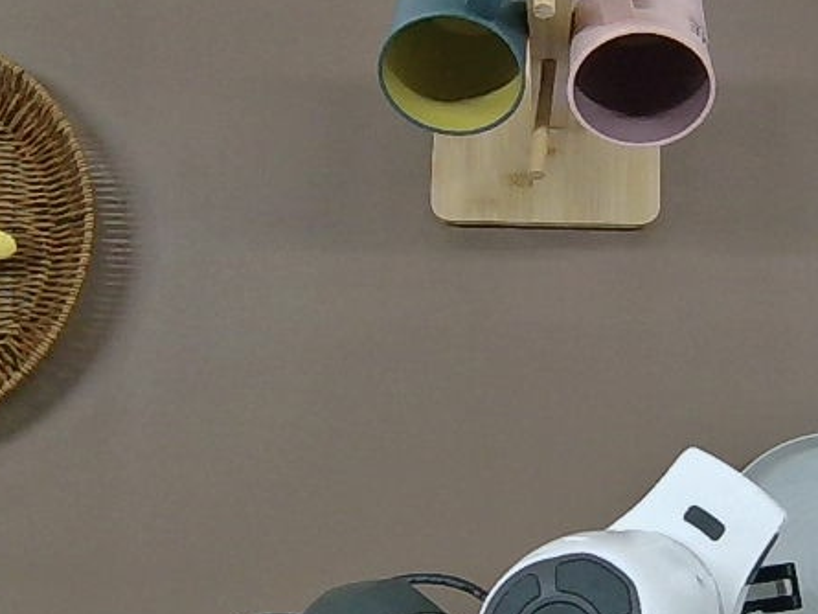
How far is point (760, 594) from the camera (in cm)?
73.7
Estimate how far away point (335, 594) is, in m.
0.59
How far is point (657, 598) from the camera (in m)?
0.52
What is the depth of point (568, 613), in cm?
50.9
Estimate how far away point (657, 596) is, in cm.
52.4
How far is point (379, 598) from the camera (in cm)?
59.2
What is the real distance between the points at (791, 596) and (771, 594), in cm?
1.2
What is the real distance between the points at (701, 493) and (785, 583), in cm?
11.9
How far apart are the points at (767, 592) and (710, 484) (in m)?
0.12
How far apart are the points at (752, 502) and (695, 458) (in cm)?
3.7
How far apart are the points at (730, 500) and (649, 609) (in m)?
0.14
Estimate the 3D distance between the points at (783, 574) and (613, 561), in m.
0.24
